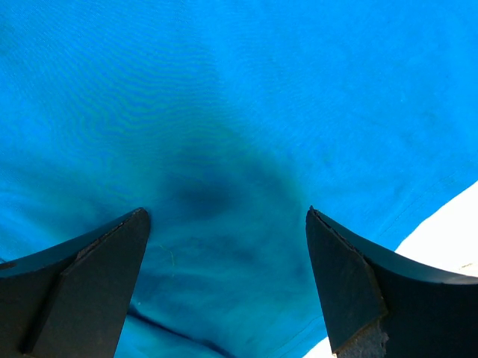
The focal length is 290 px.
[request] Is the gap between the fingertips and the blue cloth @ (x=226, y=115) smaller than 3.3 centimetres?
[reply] Nope.
